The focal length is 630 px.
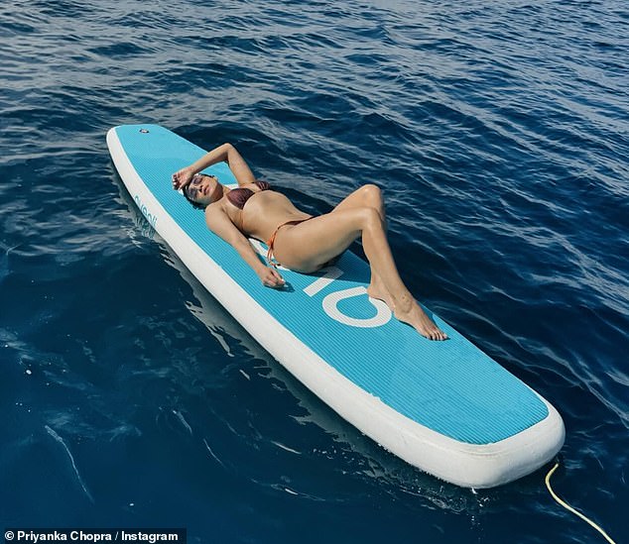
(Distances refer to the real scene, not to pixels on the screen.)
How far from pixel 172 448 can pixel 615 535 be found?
3.24 m

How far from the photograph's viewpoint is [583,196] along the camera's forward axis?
9289 millimetres

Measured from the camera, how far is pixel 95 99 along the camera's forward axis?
1032 cm

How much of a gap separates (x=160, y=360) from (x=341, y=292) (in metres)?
1.80

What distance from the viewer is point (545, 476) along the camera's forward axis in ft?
15.9

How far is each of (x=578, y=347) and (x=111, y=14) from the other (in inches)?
488

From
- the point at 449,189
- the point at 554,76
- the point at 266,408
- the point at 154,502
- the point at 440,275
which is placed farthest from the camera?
the point at 554,76

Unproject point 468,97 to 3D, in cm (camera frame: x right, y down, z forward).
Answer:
(304, -344, 1242)

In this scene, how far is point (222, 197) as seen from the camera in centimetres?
685

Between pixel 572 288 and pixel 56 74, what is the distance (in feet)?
29.6

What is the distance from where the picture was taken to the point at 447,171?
9594 mm

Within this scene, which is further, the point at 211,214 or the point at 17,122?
the point at 17,122

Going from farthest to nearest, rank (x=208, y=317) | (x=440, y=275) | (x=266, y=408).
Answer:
(x=440, y=275) → (x=208, y=317) → (x=266, y=408)

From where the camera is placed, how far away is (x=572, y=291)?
7.20 m

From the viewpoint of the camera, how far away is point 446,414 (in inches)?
188

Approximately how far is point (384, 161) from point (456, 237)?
227cm

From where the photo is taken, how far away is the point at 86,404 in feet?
16.2

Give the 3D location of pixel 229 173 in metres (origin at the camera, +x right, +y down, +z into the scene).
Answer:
(-1.08, -1.25, 8.00)

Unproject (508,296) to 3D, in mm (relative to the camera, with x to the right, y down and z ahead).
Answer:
(2148, 275, 6980)

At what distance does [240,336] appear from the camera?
5906 millimetres

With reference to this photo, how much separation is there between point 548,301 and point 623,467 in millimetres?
2333

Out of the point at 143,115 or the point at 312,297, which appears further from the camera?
the point at 143,115

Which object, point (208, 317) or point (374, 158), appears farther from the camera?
point (374, 158)
